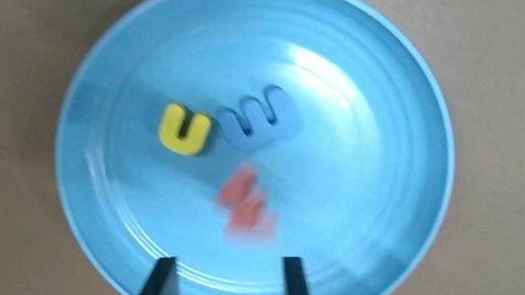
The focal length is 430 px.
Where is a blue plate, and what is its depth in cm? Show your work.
Location: (366, 75)
Endpoints: (67, 219), (441, 90)
Size in the image = √((441 - 67)² + (219 - 90)²) = 396 px
Physical size ≈ 19.6 cm
Distance = focal length × physical size / size in the image = 430 × 19.6 / 396 = 21.3 cm
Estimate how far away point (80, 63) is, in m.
0.221
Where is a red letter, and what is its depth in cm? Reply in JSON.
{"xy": [248, 203], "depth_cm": 23.7}
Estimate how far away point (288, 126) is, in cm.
22.4
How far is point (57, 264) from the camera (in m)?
0.253
